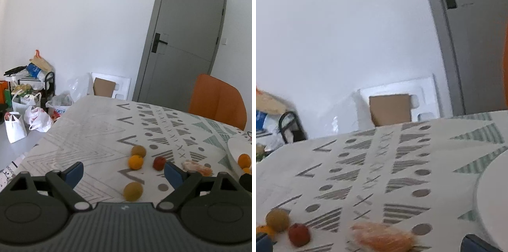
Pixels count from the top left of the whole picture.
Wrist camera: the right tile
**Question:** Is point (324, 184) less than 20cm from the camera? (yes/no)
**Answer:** No.

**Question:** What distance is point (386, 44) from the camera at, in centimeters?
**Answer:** About 167.8cm.

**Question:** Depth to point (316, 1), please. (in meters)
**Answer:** About 1.664m.

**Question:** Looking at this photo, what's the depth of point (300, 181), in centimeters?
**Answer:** About 41.4cm.

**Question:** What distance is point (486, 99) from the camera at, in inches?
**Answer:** About 64.9in.

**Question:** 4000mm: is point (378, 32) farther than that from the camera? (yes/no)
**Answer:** No.

